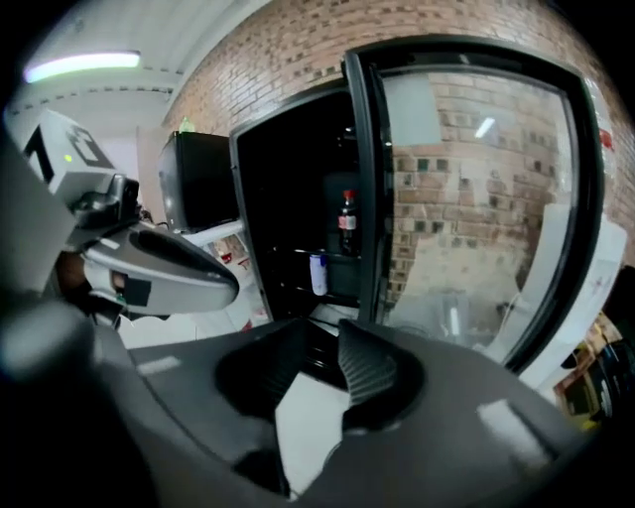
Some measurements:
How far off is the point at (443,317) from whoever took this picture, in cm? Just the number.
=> 49
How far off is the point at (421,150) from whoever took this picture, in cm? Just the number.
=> 43
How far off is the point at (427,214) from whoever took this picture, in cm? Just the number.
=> 51
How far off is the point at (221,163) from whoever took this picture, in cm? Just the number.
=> 66
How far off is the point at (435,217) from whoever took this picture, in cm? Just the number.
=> 50
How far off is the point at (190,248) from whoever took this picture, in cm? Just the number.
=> 10
